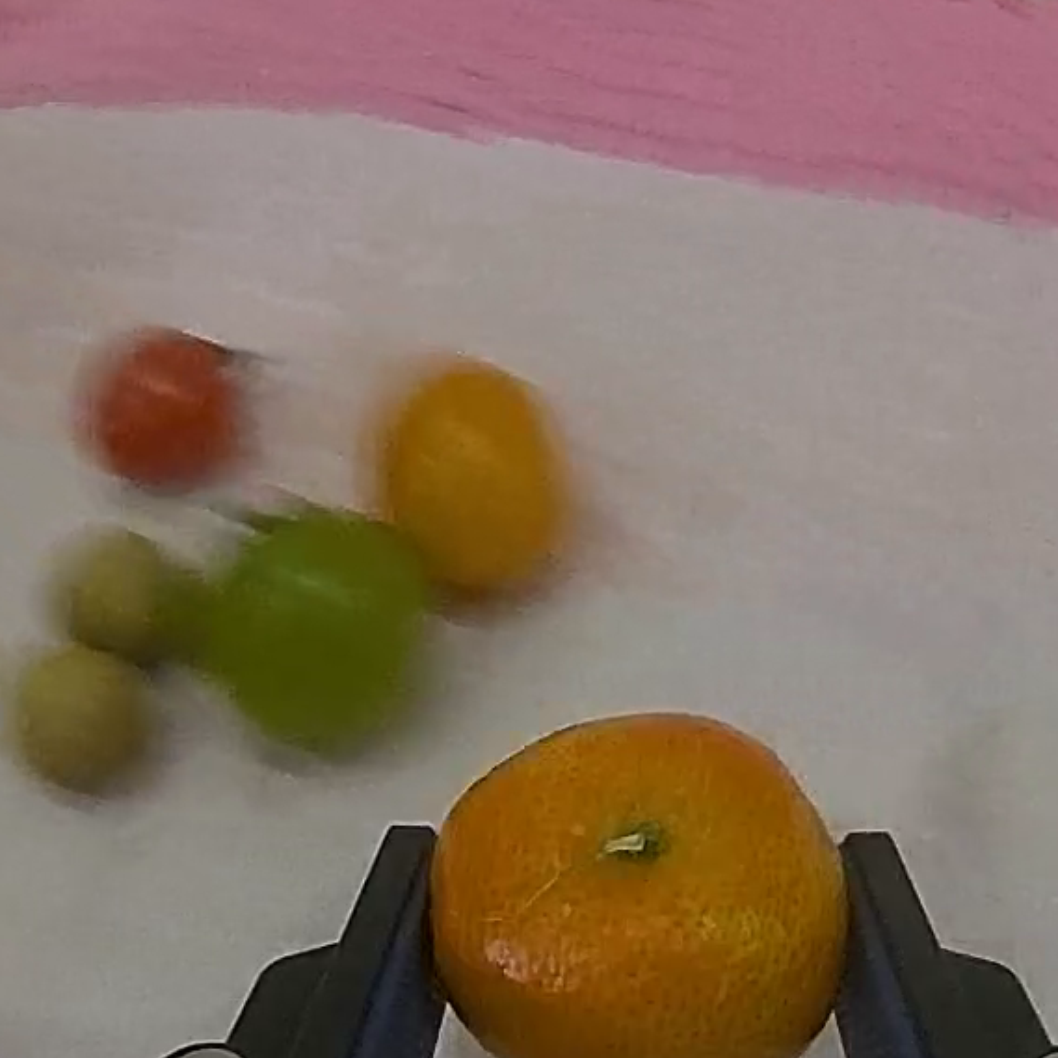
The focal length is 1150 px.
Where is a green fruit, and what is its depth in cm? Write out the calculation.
Pixel: (313, 616)
Opposite edges: (286, 744), (341, 512)
Span in pixels = √((341 - 286)² + (744 - 512)²) = 238 px
True span ≈ 3.7 cm
Distance = focal length × true span / span in pixels = 1150 × 3.7 / 238 = 17.9 cm
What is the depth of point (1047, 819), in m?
0.17
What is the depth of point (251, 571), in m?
0.16
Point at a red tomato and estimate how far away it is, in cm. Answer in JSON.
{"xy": [158, 415], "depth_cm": 20.0}
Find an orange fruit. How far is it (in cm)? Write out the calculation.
Pixel: (633, 884)
Opposite edges: (434, 936), (845, 895)
Span in pixels = √((845 - 434)² + (936 - 895)²) = 413 px
True span ≈ 3.8 cm
Distance = focal length × true span / span in pixels = 1150 × 3.8 / 413 = 10.6 cm
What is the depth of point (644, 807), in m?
0.10
